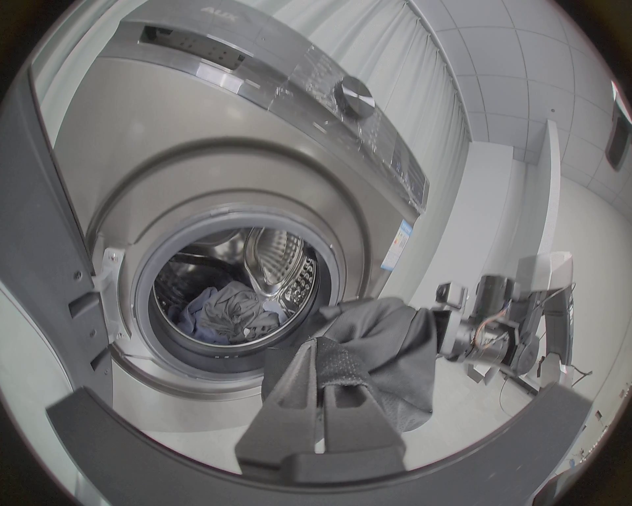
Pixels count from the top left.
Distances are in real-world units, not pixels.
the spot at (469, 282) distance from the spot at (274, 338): 94 in
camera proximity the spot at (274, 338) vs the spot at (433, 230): the spot at (274, 338)
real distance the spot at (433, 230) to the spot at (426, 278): 28 in
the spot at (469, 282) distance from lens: 65 in
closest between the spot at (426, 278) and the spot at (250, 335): the spot at (250, 335)
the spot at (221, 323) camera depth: 14 in
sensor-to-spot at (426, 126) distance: 42 in
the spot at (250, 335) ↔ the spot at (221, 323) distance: 3 in
